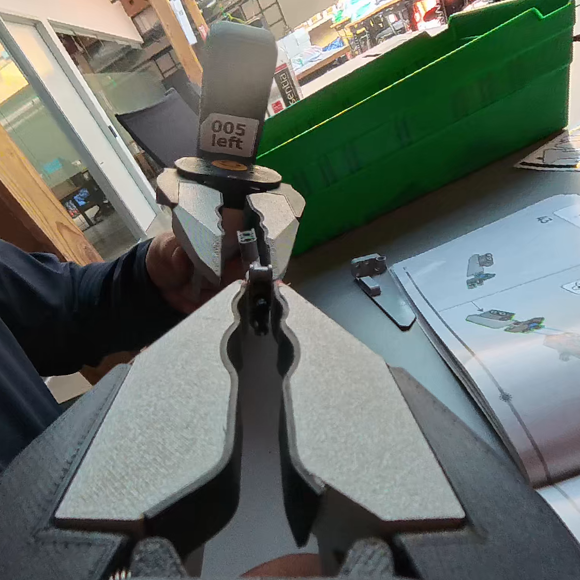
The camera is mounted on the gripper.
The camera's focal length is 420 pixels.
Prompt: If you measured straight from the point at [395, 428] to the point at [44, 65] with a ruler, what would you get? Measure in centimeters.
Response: Roughly 530.2 centimeters.

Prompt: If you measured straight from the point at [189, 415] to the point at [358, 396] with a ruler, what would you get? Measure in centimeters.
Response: Roughly 3.5 centimeters.

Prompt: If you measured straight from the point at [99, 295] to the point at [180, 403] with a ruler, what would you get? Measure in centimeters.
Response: Roughly 35.6 centimeters.

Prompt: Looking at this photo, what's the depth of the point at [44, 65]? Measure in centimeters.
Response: Roughly 420.0 centimeters.

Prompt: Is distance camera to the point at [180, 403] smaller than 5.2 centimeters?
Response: No.

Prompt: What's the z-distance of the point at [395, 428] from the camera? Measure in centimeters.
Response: Roughly 7.9 centimeters.

